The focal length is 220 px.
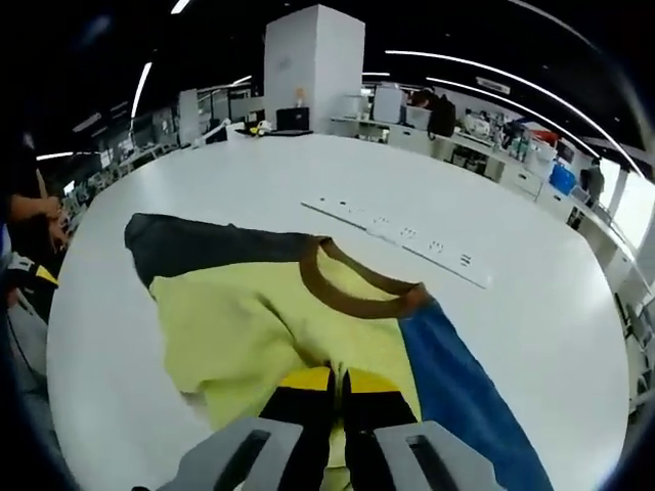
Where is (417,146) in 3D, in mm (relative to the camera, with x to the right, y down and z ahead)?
(794, -1145, 1755)

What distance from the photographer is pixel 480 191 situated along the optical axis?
0.44 metres

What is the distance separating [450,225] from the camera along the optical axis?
30.1 centimetres

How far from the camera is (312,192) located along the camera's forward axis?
1.196ft

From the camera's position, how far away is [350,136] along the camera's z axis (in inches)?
104.65

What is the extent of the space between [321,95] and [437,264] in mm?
2786

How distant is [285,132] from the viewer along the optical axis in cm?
93.7

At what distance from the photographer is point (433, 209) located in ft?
1.10

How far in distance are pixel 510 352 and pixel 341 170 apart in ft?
1.52

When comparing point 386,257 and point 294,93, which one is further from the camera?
point 294,93

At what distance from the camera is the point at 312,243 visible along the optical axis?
9.73 inches

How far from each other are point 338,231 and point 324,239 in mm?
32

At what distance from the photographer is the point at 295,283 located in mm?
199

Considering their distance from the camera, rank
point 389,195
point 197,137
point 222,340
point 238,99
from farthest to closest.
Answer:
point 238,99, point 197,137, point 389,195, point 222,340

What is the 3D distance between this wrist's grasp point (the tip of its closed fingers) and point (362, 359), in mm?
21

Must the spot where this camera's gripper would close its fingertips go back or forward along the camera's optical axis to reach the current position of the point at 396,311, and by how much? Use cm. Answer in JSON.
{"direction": "forward", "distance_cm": 5.2}

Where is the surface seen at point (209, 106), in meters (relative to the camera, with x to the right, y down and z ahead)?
(-3.350, -4.259, 3.911)

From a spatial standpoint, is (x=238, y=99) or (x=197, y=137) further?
(x=238, y=99)

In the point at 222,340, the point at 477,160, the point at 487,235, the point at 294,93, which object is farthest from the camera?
the point at 477,160

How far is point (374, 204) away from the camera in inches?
13.26

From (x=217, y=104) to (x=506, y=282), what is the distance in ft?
22.09

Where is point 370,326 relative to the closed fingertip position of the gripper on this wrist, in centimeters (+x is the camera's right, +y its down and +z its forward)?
(1.8, -0.6, 4.2)

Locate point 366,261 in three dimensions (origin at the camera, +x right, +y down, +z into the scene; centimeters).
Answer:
(3.5, -0.5, 23.4)

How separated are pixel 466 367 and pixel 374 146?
769mm

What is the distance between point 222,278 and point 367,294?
0.463ft

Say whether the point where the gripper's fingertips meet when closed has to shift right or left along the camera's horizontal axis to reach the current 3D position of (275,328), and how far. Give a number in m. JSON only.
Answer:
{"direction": "left", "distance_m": 0.050}

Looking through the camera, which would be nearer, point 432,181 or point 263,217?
point 263,217
